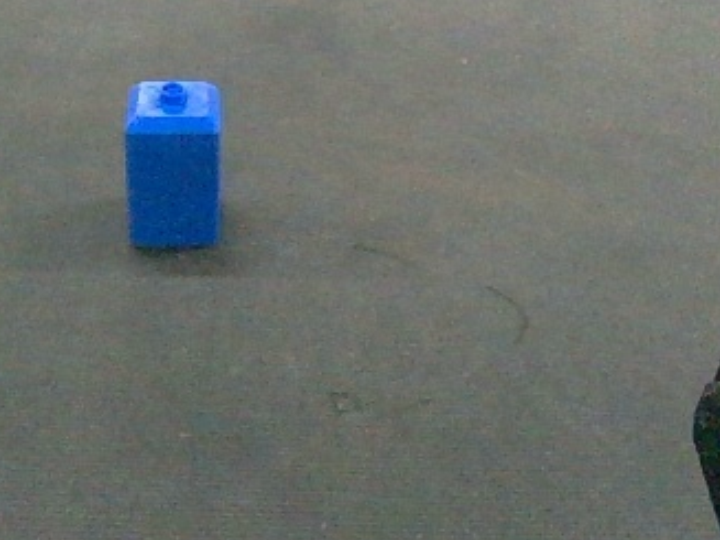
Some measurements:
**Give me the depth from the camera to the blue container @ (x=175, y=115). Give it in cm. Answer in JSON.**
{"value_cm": 41.6}

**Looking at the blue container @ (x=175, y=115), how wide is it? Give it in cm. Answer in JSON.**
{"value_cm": 4.3}

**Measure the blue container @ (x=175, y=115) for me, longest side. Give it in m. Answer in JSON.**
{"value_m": 0.082}

